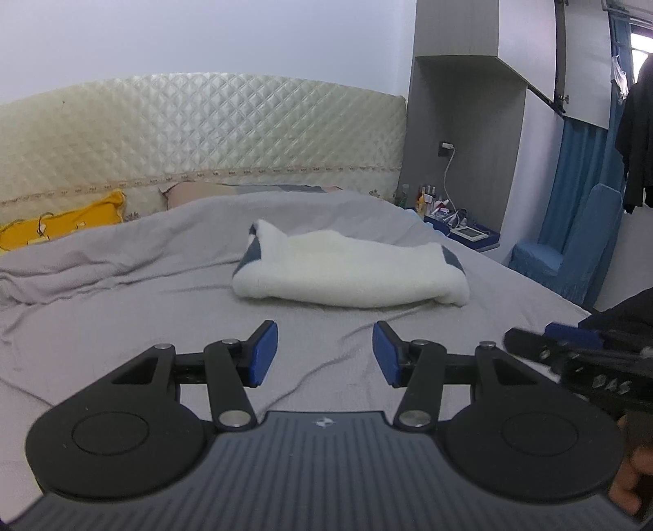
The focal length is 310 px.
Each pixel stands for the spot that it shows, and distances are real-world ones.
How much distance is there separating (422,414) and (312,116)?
1280 millimetres

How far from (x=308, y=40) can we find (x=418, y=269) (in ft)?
3.518

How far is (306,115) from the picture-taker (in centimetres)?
116.8

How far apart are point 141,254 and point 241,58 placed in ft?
2.758

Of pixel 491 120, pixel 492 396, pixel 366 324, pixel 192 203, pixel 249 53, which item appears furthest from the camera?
pixel 491 120

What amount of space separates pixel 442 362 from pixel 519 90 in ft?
5.596

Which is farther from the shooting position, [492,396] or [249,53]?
[249,53]

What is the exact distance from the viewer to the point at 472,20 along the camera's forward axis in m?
0.965

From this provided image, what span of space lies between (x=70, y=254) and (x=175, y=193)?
447 mm

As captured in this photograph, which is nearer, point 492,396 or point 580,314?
point 492,396

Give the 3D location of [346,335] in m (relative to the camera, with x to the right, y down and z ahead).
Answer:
(0.037, 0.151, 0.565)

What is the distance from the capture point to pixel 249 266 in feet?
1.983

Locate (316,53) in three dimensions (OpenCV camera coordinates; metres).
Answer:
(-0.044, -0.882, 1.121)

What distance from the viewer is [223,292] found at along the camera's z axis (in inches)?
24.86

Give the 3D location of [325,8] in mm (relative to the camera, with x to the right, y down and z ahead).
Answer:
(-7, -1099, 1026)

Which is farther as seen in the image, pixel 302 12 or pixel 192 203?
pixel 302 12

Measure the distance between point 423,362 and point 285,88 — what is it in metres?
1.233

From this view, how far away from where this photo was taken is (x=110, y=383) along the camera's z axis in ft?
0.204

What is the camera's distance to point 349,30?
3.714 ft

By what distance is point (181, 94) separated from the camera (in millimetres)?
894

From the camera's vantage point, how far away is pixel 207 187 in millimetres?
994

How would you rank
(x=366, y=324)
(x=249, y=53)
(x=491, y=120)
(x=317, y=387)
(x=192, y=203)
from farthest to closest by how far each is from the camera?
(x=491, y=120) → (x=249, y=53) → (x=192, y=203) → (x=366, y=324) → (x=317, y=387)

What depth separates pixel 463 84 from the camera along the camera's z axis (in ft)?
4.678
